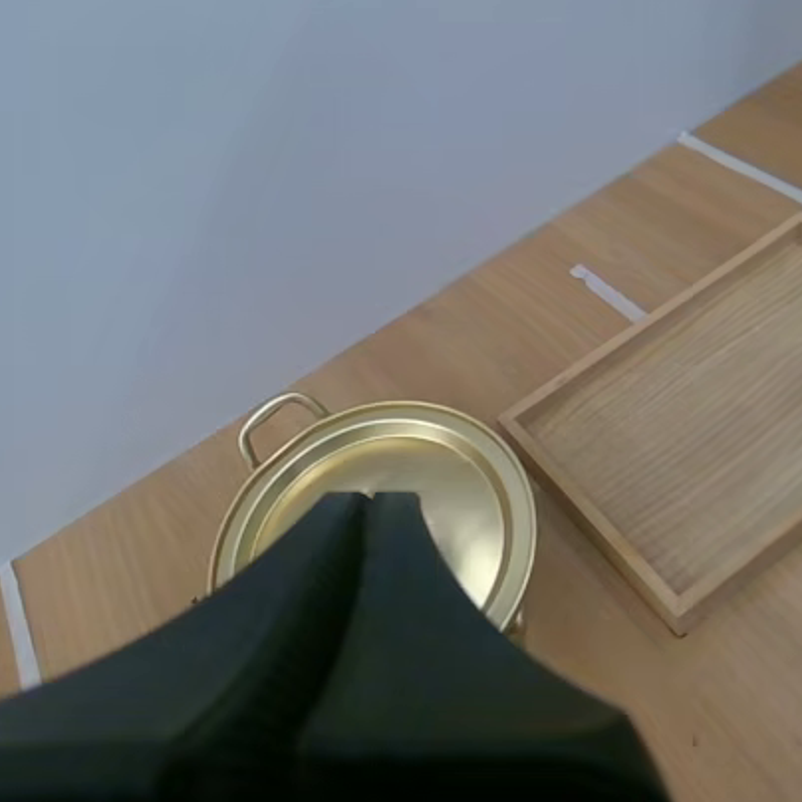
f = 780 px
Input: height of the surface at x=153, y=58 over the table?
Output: 25.3 cm.
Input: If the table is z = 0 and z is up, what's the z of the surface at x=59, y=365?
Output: 11.7 cm.
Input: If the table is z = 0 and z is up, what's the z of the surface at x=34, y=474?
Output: 5.4 cm.
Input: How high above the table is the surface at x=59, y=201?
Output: 20.8 cm.
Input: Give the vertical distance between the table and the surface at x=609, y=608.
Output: 0.0 cm.
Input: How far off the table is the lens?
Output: 40.7 cm.
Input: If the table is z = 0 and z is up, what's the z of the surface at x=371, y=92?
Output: 17.5 cm.
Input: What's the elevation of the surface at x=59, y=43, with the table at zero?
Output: 28.0 cm.
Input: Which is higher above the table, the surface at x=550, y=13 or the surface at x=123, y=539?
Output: The surface at x=550, y=13.
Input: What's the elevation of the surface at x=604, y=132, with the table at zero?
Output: 4.8 cm.
